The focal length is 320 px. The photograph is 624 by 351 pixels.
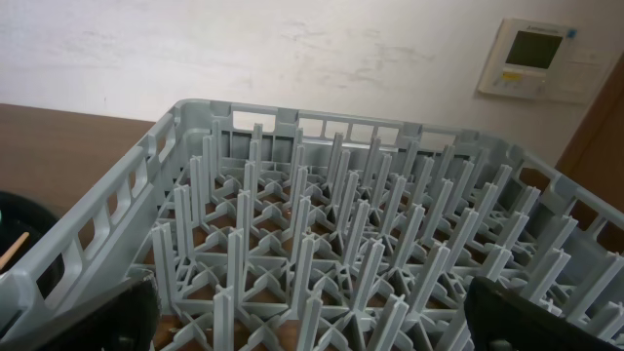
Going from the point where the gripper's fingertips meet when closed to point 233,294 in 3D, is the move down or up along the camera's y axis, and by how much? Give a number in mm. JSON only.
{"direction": "down", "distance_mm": 60}

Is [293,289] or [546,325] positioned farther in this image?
[293,289]

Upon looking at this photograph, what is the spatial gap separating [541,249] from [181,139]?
1.560 ft

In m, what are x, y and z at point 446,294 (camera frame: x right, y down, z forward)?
(0.134, 0.118, 0.307)

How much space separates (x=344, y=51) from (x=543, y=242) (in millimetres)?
413

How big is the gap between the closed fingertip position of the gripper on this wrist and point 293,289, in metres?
0.181

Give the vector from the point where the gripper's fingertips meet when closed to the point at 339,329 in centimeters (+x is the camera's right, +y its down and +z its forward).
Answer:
(2.5, 9.3, 16.5)

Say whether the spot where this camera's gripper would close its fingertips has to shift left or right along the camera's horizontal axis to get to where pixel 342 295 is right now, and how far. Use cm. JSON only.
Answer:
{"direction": "right", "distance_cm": 3.1}

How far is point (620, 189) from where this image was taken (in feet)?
1.880

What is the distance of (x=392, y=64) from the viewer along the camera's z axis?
0.568 meters

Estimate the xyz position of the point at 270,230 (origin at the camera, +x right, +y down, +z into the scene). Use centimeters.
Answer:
(-4.4, 6.4, 36.2)

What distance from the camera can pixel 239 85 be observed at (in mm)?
579

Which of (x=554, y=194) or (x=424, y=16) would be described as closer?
(x=554, y=194)

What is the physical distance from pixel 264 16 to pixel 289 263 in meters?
0.416

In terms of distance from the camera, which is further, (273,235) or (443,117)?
(443,117)

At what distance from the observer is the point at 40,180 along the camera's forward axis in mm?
403

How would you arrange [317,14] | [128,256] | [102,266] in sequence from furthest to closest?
[317,14] → [128,256] → [102,266]

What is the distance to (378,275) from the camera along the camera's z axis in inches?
12.71

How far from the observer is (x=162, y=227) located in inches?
8.92

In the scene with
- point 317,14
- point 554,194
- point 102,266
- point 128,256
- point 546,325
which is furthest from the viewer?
point 317,14

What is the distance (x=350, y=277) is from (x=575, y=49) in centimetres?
60.1

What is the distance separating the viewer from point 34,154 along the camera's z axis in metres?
0.452

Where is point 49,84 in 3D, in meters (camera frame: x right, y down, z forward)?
(-0.473, -0.164, 0.570)

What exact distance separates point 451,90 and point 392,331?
1.672ft

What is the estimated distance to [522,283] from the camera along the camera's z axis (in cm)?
33.2

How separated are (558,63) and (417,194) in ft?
1.355

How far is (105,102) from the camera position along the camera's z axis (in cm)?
58.8
